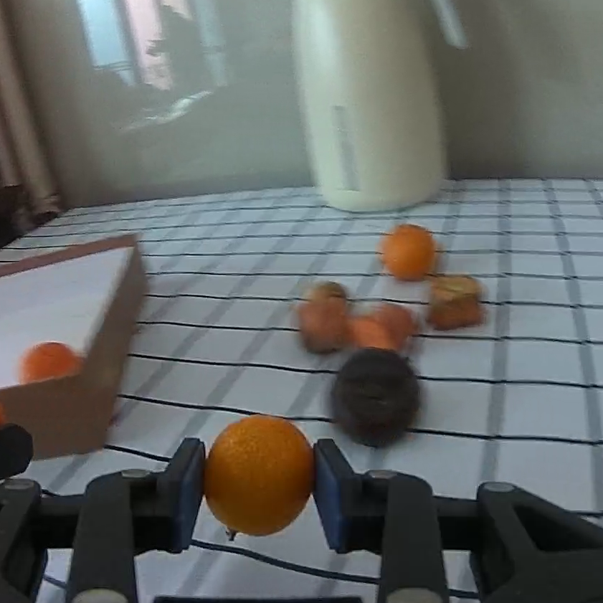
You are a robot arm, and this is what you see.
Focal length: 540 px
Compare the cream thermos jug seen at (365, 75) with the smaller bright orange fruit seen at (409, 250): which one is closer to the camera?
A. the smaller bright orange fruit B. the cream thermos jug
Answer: A. the smaller bright orange fruit
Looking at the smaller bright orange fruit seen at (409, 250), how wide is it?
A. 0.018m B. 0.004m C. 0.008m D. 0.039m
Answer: D. 0.039m
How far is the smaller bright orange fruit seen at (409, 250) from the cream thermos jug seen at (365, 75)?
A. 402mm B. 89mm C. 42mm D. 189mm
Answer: D. 189mm
